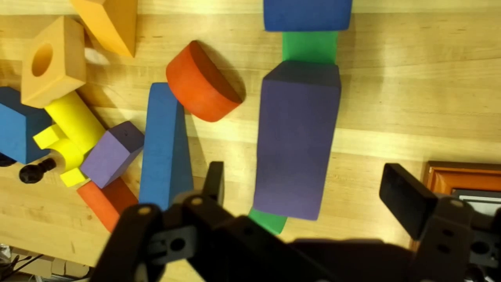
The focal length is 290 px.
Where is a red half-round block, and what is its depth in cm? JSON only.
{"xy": [203, 84], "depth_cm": 26.3}
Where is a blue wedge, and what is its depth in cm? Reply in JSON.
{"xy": [166, 145], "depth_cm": 30.6}
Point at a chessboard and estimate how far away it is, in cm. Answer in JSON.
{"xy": [469, 178], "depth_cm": 25.8}
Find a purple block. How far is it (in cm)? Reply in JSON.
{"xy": [296, 145], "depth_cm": 14.0}
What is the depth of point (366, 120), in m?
0.277
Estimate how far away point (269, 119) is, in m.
0.139
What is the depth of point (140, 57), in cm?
31.3
